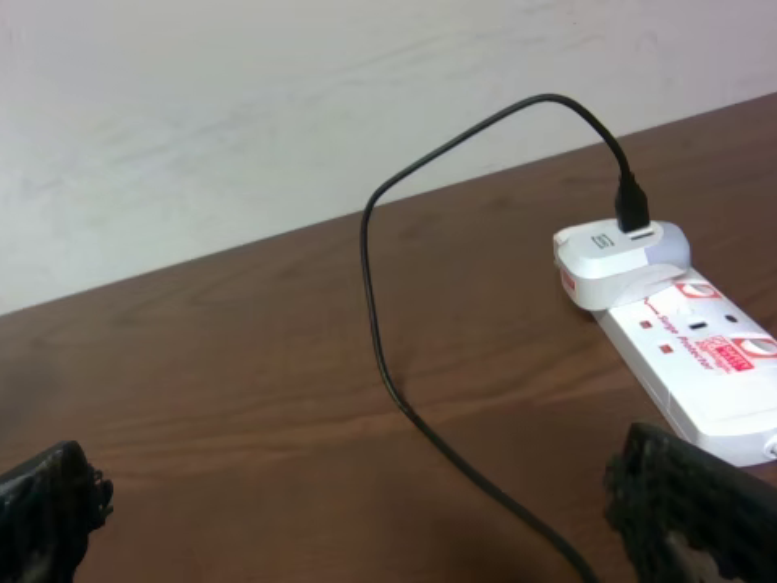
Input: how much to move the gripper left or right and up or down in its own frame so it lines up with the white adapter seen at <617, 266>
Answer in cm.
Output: right 15.7 centimetres and down 4.2 centimetres
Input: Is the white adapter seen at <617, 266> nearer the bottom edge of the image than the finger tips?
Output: no
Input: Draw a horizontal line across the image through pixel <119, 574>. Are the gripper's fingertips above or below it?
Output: above
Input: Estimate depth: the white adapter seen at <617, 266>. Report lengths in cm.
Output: 30.1 centimetres
